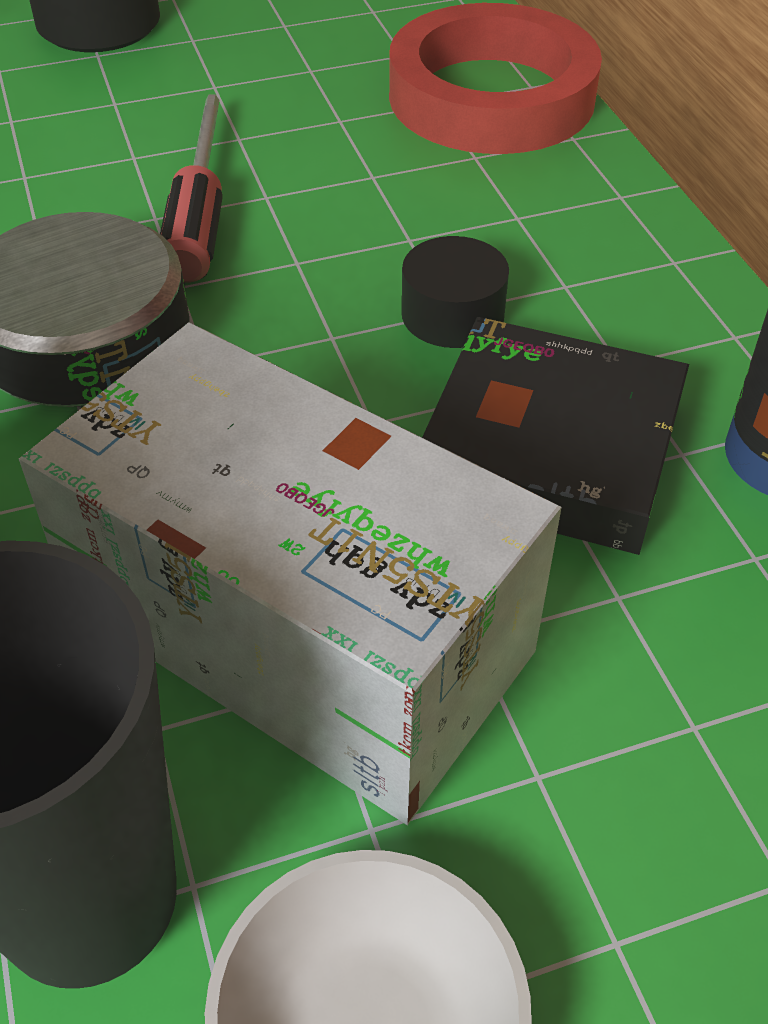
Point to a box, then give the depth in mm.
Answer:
(304,558), 303 mm

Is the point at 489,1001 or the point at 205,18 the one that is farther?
the point at 205,18

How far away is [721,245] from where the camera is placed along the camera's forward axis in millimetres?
511

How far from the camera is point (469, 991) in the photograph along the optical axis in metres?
0.293

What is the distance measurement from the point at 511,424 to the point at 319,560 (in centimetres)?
12.9

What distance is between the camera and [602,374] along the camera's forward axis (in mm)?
424

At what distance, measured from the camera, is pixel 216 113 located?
1.828 feet

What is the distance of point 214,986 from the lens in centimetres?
28.0

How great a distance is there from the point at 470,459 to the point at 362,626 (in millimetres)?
122

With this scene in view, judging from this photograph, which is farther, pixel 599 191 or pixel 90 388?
pixel 599 191

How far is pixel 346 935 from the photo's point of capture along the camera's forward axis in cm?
30.5

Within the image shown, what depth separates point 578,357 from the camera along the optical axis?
0.430 meters

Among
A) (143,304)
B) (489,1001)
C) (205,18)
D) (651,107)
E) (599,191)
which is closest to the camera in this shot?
(489,1001)

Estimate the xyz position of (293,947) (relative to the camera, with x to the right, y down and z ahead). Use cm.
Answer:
(-2.4, 11.3, 30.0)

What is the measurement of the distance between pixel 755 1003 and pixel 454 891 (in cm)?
8.4

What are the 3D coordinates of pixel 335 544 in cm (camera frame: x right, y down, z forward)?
(-1.3, 0.9, 30.6)

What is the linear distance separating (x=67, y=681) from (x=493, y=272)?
254mm

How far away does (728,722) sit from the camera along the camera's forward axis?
13.92 inches

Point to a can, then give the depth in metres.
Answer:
(83, 304), 0.429 metres
